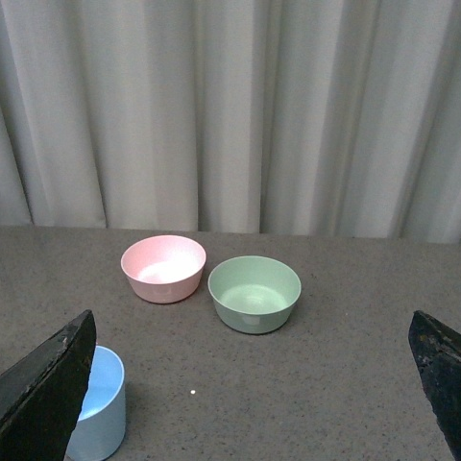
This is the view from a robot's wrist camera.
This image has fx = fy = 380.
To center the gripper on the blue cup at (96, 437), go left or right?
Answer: Left
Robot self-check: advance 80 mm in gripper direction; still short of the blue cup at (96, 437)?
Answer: Yes
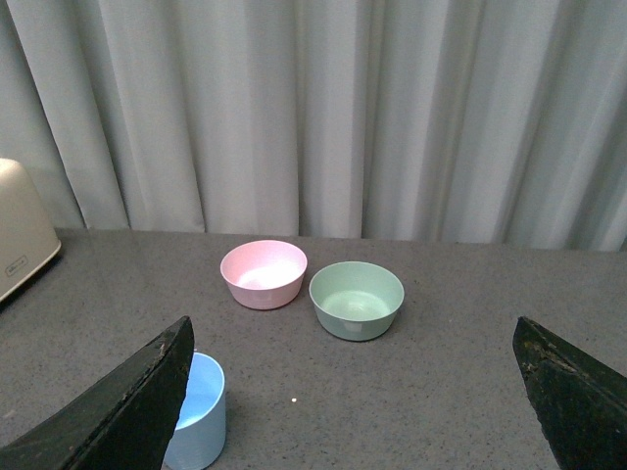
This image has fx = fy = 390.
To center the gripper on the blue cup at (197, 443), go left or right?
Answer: Left
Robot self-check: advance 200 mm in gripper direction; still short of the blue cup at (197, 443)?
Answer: No
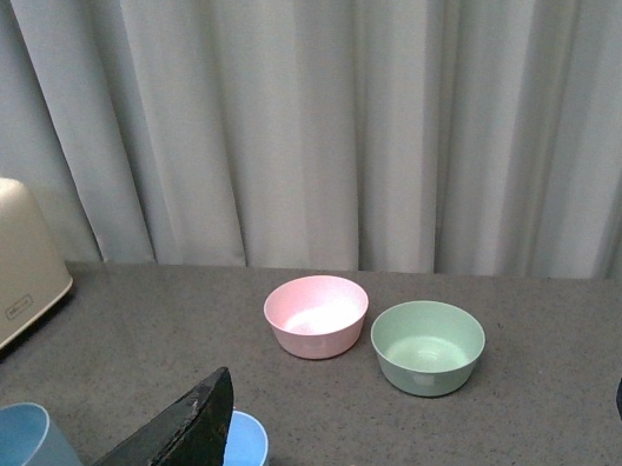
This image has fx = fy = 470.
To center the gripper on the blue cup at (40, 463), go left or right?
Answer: Left
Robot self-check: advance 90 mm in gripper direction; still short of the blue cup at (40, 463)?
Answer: Yes
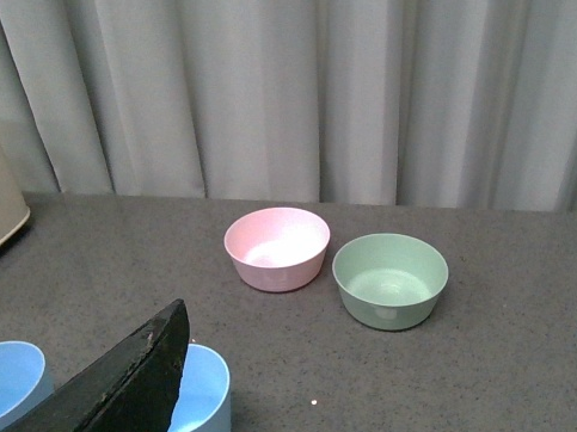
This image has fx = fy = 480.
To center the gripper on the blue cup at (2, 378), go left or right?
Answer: Left
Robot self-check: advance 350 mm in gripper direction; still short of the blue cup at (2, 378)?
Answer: No
